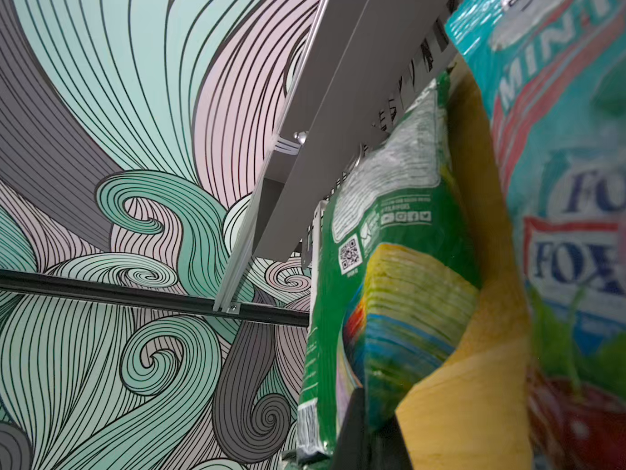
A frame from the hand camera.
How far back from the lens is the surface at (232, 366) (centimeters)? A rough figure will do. 77 cm.
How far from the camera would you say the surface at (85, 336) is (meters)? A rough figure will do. 0.72 m.
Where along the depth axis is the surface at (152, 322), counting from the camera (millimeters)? 763 mm.
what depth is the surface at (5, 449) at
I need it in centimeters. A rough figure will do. 61 cm.
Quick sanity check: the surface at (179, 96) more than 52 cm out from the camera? No.
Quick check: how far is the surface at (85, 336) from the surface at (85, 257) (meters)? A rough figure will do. 0.16 m.
